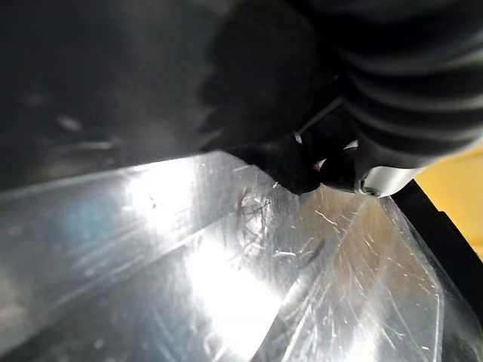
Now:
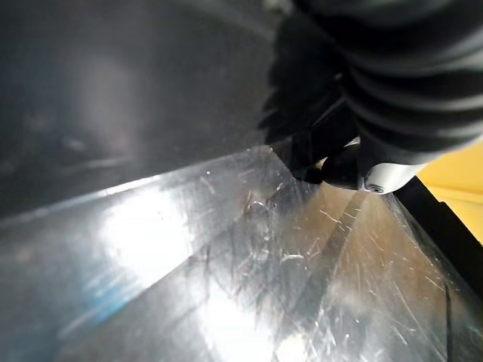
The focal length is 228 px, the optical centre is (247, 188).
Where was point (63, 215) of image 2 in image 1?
moved
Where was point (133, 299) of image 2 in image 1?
moved
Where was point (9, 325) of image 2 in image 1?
out of view
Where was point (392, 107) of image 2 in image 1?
on the gripper
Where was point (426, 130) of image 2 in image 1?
on the gripper
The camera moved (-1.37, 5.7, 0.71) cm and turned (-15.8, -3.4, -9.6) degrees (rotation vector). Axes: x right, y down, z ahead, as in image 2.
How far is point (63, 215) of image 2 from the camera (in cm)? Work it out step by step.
Match in image 1: it moved, so can't triangulate
Depth by eye: about 8.0 cm
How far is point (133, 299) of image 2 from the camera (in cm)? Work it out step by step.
Match in image 1: it moved, so can't triangulate
Depth by eye: about 8.3 cm
